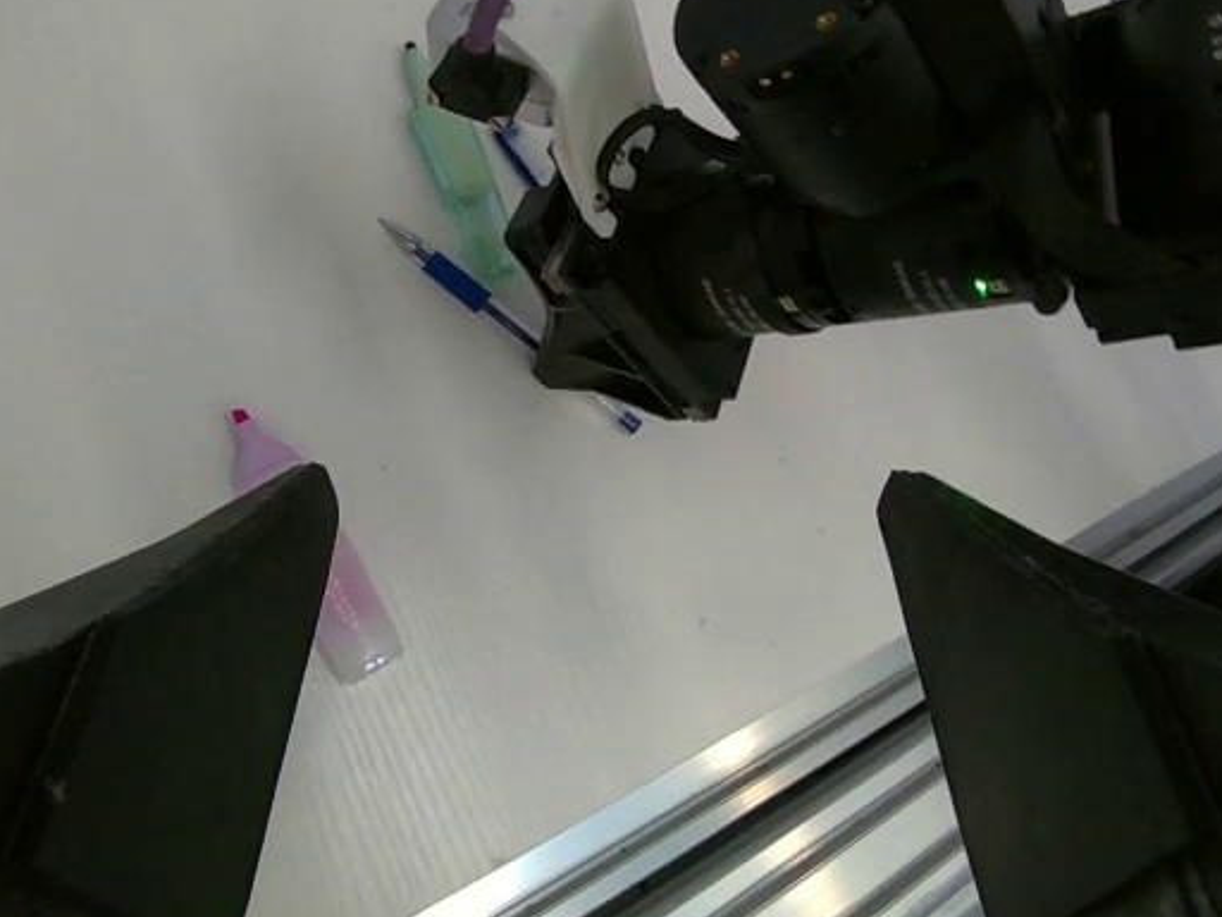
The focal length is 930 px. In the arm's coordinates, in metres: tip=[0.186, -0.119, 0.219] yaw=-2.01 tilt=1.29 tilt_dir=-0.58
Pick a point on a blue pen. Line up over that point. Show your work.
Blue pen: pixel (459, 282)
Spot straight below the gripper: (353, 629)
Offset right in the image ≈ 0.026 m
Offset up in the image ≈ 0.140 m
Image right, in the arm's axes = (cos(yaw), sin(yaw)) = (cos(-2.01), sin(-2.01)) = (-0.425, -0.905)
Image up, in the arm's axes = (-sin(yaw), cos(yaw)) = (0.905, -0.425)
Move = offset right * image right + offset up * image up = 0.026 * (-0.425, -0.905) + 0.140 * (0.905, -0.425) = (0.116, -0.083) m
New position = tip + move = (0.186, -0.119) + (0.116, -0.083) = (0.302, -0.202) m
Distance to move = sqrt(0.116^2 + (-0.083)^2) = 0.143 m
Lined up to begin with (within 0.02 m)? 0.143 >= 0.02, so no
